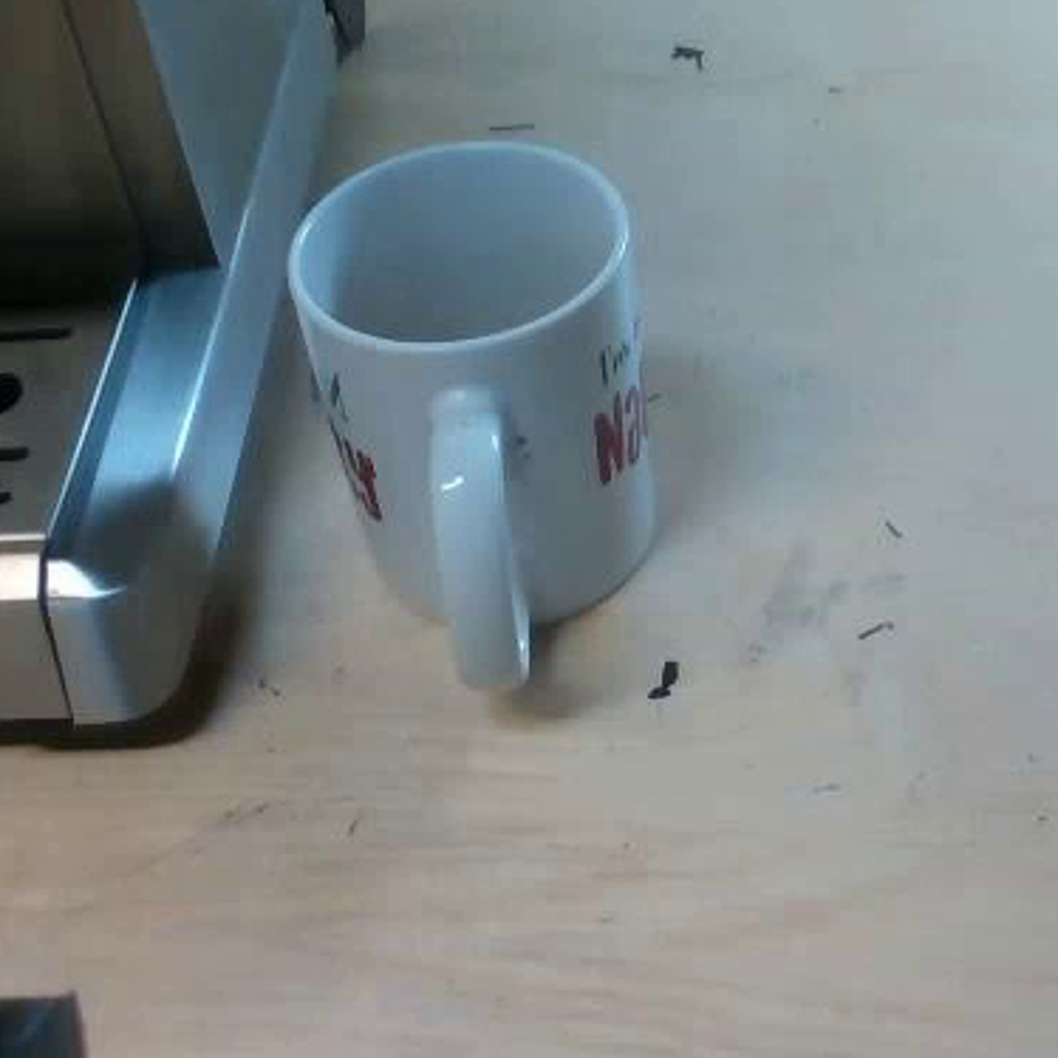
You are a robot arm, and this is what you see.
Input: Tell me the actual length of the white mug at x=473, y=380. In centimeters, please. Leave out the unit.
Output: 12.3
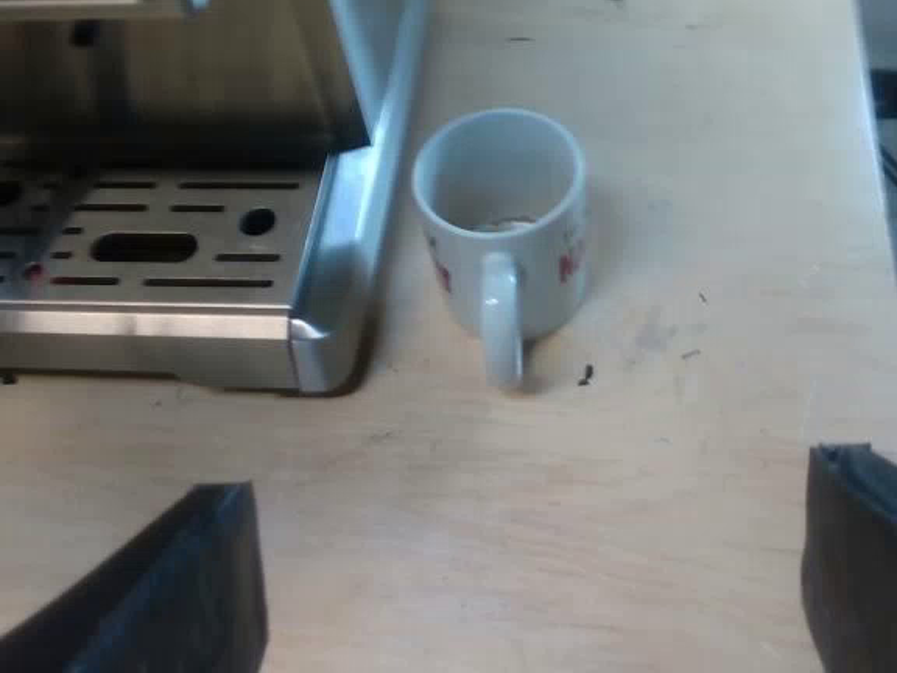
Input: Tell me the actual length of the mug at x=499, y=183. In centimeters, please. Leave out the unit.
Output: 12.2
